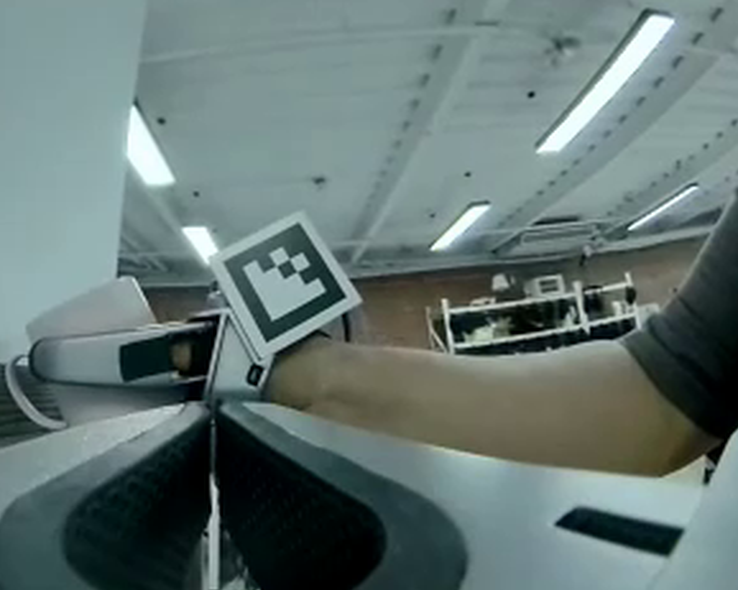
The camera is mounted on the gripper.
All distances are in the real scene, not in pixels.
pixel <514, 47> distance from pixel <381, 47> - 0.9 m
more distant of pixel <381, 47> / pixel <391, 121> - pixel <391, 121>
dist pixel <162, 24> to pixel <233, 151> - 1.3 m
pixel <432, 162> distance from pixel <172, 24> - 2.6 m
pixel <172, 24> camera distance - 1.4 m
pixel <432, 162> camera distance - 3.5 m
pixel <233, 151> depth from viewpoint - 2.7 m
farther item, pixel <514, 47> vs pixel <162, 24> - pixel <514, 47>
